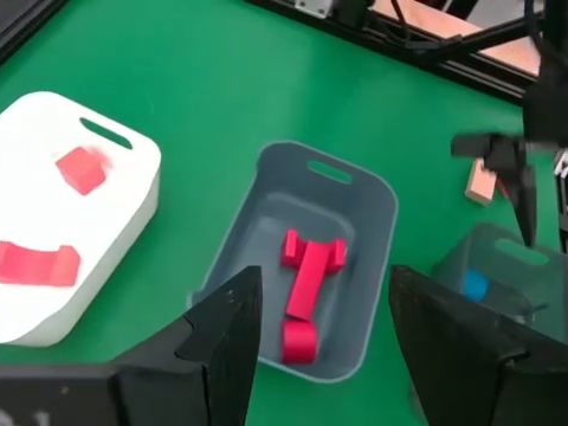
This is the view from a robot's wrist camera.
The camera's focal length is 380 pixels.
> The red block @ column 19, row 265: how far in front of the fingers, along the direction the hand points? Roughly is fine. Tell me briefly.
About 19 centimetres along the axis.
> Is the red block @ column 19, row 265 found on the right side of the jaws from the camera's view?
no
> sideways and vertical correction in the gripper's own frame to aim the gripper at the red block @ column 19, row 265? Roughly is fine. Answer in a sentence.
It's 24 centimetres to the left and 9 centimetres down in the gripper's frame.
